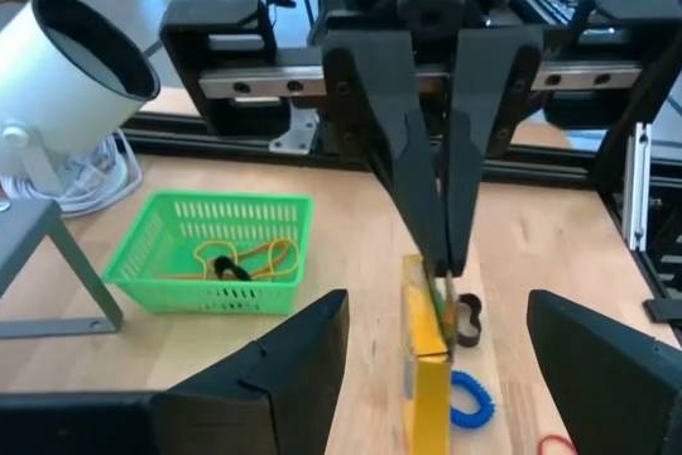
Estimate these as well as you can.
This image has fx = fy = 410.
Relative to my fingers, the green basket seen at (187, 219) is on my left.
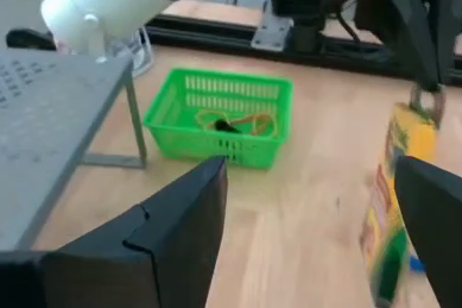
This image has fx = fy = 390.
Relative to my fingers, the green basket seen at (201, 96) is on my left.
